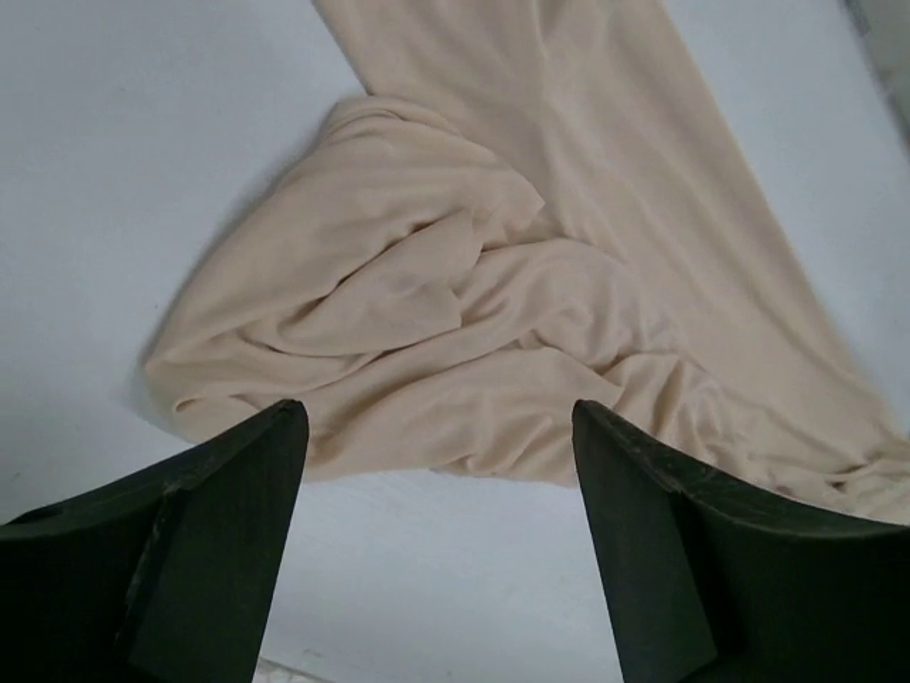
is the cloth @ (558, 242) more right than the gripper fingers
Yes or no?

Yes.

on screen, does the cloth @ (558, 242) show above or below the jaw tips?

In the image, the cloth @ (558, 242) is above the jaw tips.

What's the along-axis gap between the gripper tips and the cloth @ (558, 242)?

That'd be 8.0 in.

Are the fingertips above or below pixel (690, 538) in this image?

The fingertips appear above pixel (690, 538) in the image.

